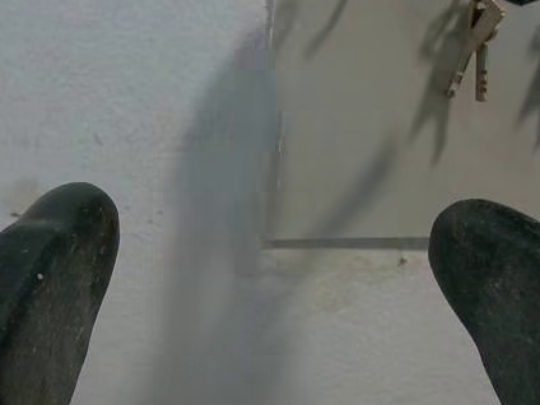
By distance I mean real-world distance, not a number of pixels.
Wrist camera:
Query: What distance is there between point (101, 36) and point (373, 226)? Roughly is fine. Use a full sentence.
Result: The 3D distance between point (101, 36) and point (373, 226) comes to 20 centimeters.
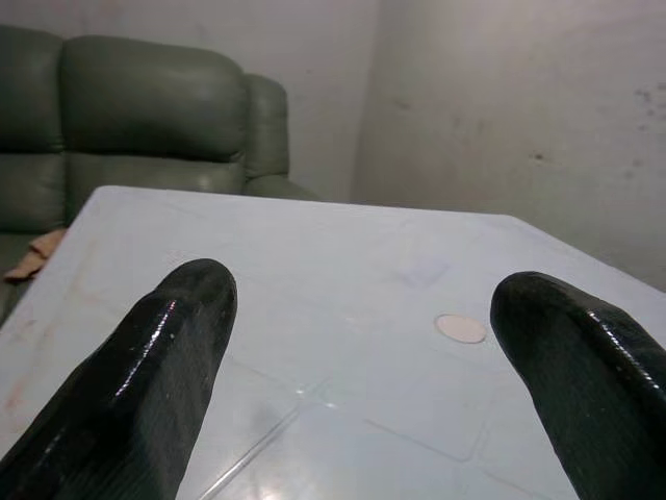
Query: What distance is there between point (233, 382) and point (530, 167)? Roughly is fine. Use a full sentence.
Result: The 3D distance between point (233, 382) and point (530, 167) comes to 87 centimeters.
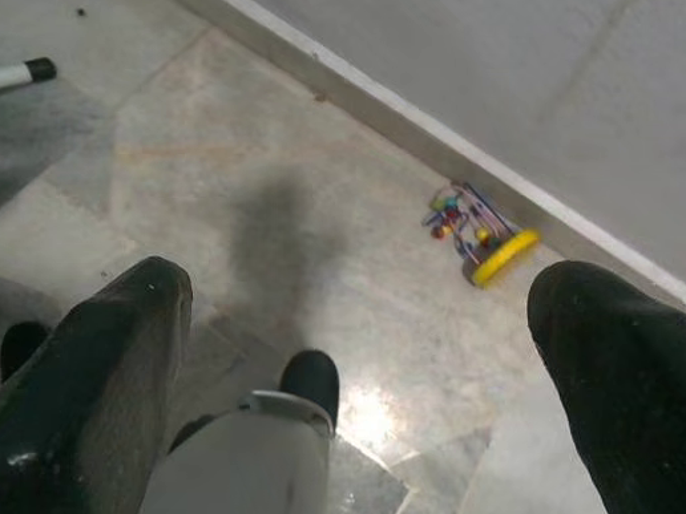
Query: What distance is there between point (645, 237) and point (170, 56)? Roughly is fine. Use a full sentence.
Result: The 3D distance between point (645, 237) and point (170, 56) comes to 59 centimeters.
